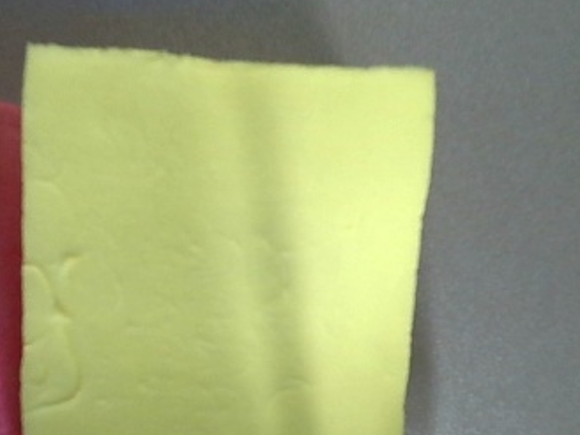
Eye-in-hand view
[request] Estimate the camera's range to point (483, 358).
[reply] ~16.6 centimetres.
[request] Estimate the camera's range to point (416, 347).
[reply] ~16.5 centimetres.
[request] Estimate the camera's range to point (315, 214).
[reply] ~10.4 centimetres.
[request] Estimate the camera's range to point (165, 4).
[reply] ~15.7 centimetres.
